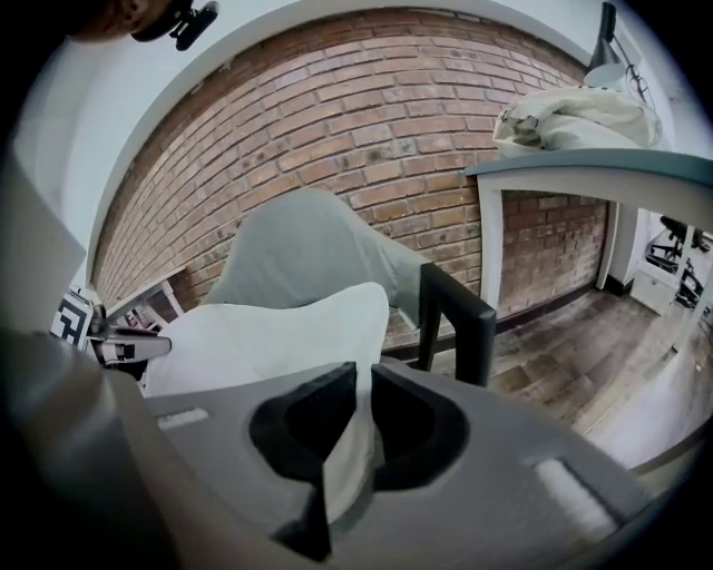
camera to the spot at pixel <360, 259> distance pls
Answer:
32.2cm
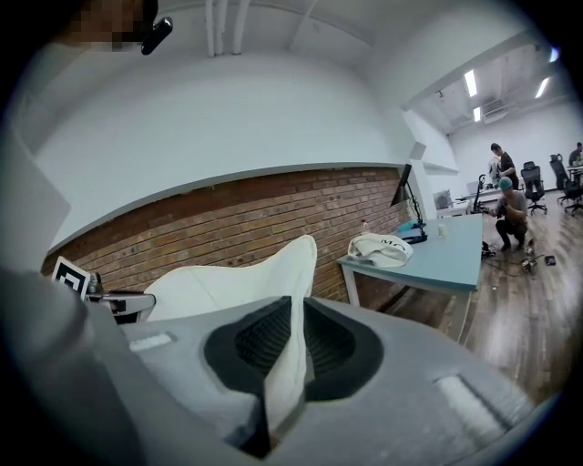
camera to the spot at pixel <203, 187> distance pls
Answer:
67.0cm
